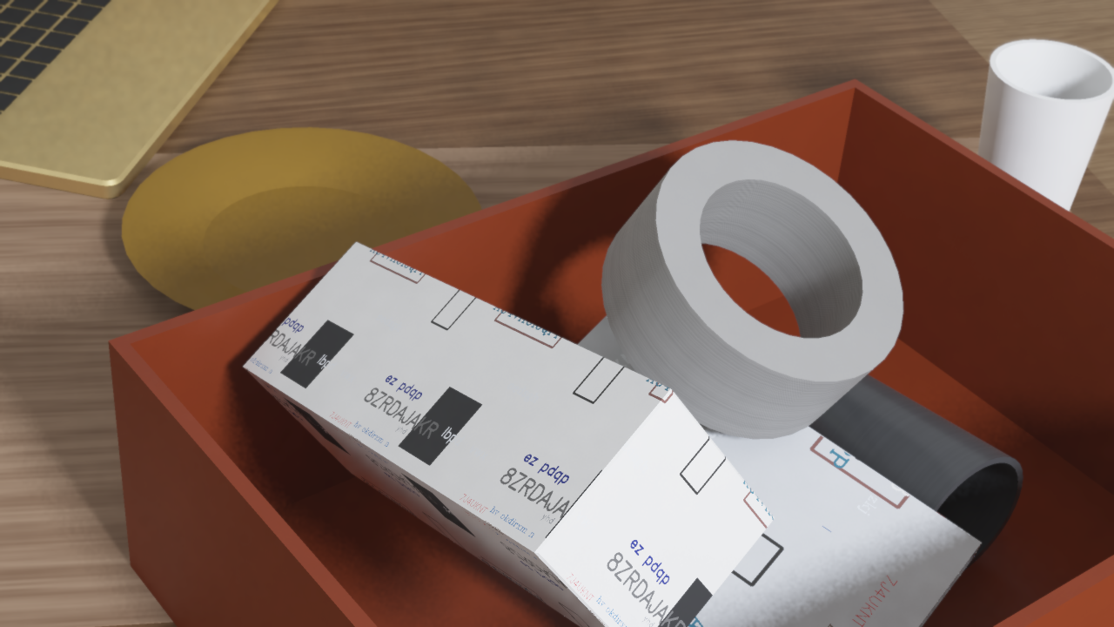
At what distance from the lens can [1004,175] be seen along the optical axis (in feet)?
2.783

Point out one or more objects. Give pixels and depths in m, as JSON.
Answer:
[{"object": "cup", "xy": [1043, 124], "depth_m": 0.933}]

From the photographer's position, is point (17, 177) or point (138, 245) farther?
point (17, 177)

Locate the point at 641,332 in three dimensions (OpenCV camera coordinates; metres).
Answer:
(0.034, 0.007, 0.732)

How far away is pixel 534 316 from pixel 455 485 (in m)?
0.245

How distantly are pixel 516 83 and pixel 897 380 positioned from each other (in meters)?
0.339

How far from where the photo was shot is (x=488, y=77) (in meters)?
1.131

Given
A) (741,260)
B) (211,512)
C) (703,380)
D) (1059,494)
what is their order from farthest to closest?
(741,260)
(1059,494)
(703,380)
(211,512)

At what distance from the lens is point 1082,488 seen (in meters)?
0.855

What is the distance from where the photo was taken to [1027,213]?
84.0 centimetres

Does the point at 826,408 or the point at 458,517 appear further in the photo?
the point at 826,408

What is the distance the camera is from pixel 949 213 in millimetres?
880

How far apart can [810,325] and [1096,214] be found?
0.338 metres

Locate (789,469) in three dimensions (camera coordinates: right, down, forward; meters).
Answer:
(0.095, 0.064, 0.753)

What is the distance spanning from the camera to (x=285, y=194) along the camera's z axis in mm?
1005

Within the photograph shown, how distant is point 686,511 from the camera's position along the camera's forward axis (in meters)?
0.600

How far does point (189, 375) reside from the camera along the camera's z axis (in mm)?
734

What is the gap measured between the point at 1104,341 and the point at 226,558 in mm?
404
